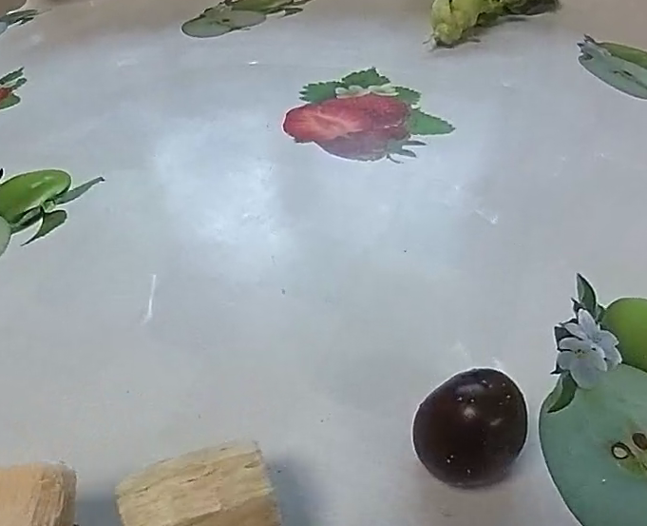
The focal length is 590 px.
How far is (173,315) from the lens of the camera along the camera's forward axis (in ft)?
0.589

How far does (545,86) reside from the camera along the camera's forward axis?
0.944ft

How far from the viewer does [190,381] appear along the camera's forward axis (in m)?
0.160

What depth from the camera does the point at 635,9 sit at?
380mm

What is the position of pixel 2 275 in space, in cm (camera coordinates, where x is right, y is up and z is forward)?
(-12.4, 0.0, 20.5)

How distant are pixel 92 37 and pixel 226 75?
170mm

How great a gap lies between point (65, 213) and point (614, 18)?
395 millimetres

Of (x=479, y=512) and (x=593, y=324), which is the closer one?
(x=479, y=512)

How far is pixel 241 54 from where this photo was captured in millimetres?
337

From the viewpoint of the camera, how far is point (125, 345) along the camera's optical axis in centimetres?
17.2

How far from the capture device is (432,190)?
0.219 meters

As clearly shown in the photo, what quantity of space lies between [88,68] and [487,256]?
0.295 m

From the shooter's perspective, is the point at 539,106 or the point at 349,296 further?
the point at 539,106

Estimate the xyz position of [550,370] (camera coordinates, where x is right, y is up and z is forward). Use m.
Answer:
(0.066, -0.027, 0.157)

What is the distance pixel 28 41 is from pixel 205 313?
0.397 meters

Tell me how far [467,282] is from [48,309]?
141 mm

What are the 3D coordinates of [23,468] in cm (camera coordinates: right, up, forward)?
(-6.7, -4.4, 11.2)

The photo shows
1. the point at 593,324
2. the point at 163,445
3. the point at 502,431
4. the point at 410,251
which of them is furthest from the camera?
the point at 410,251

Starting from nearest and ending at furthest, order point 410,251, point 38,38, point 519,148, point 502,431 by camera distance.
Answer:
point 502,431 < point 410,251 < point 519,148 < point 38,38

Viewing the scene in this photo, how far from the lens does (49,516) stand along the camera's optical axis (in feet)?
0.347

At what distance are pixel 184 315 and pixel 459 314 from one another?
8.5 cm

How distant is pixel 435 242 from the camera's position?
198 mm

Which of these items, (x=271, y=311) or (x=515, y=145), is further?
(x=515, y=145)
